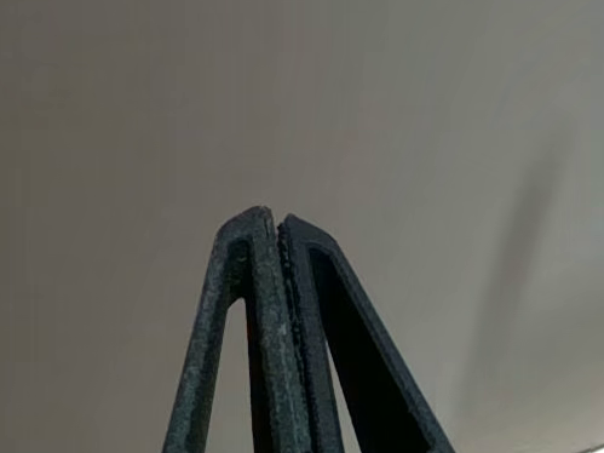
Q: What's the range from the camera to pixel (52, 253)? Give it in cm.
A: 39.4 centimeters
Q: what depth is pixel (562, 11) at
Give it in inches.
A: 15.9 inches
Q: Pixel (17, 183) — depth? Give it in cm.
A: 35.3 centimeters
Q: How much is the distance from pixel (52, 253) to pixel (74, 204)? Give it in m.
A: 0.035 meters
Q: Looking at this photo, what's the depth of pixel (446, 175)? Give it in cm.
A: 46.1 centimeters
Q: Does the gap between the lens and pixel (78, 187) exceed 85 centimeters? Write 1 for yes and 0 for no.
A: 0
